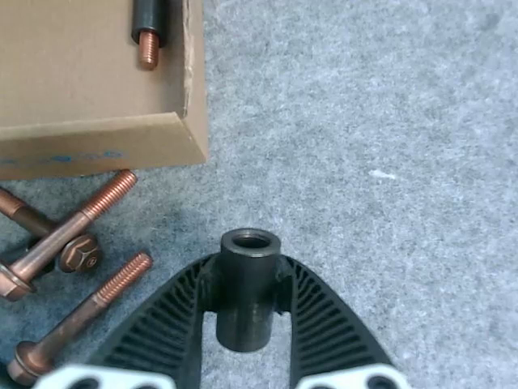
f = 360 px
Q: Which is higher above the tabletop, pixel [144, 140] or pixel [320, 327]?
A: It's pixel [320, 327].
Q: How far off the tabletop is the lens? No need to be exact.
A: It's 178 millimetres up.
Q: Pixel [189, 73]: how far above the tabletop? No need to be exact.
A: Its height is 48 millimetres.
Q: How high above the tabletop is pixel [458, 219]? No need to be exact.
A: It's 0 millimetres up.
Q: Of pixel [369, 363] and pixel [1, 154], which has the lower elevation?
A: Pixel [1, 154] is lower.
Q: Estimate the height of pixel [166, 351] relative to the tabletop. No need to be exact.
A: Its height is 91 millimetres.
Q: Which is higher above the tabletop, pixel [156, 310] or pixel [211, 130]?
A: Pixel [156, 310] is higher.
